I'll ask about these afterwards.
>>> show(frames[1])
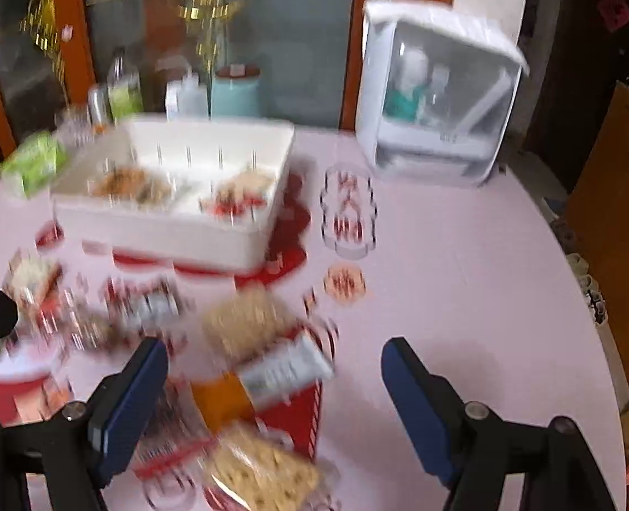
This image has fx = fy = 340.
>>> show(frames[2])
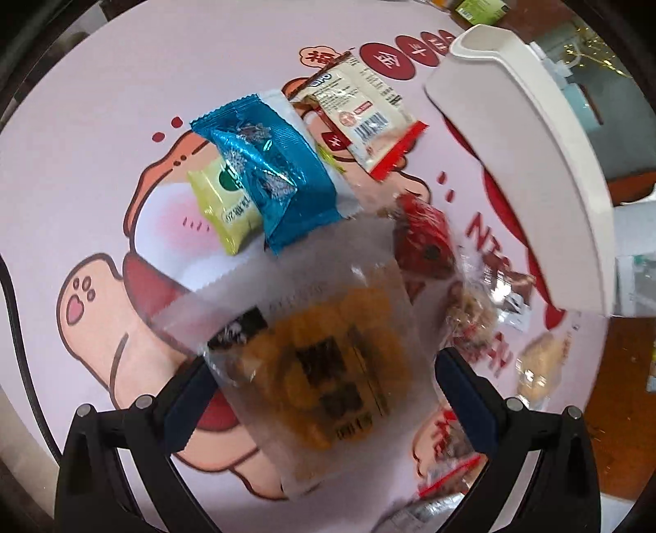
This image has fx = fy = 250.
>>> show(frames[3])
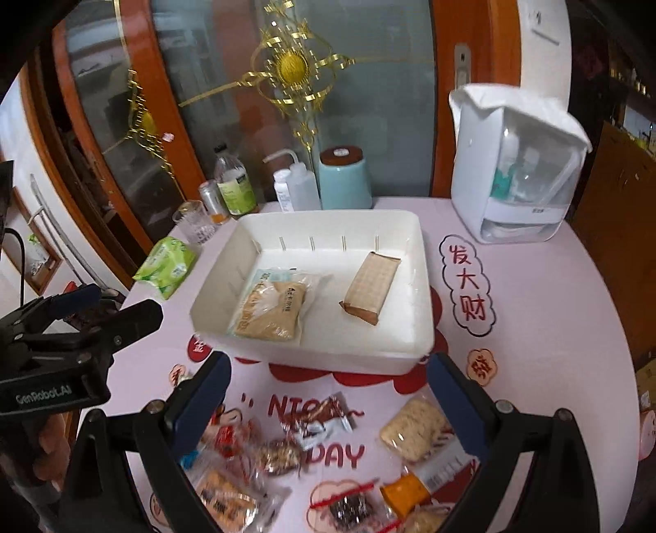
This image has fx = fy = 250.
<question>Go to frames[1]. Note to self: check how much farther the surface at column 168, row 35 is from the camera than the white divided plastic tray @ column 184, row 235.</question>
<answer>~220 millimetres</answer>
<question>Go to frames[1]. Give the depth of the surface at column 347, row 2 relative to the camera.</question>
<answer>~531 millimetres</answer>
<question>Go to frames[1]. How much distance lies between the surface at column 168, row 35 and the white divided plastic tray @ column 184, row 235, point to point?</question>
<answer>~536 millimetres</answer>
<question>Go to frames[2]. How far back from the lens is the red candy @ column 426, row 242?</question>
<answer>~119 millimetres</answer>
